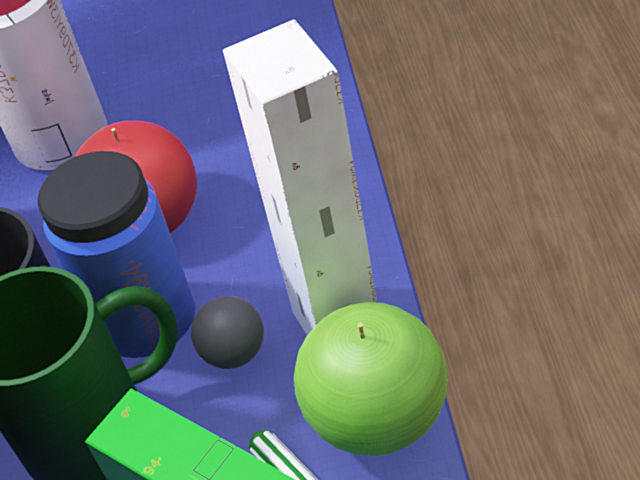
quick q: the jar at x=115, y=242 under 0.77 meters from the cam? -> Yes
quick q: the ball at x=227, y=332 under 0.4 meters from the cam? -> No
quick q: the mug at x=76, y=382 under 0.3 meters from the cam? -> No
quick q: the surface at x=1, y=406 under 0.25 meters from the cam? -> No
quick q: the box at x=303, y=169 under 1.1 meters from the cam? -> Yes
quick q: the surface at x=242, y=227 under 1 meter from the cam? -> Yes
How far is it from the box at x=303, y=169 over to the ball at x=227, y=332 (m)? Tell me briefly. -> approx 0.135 meters
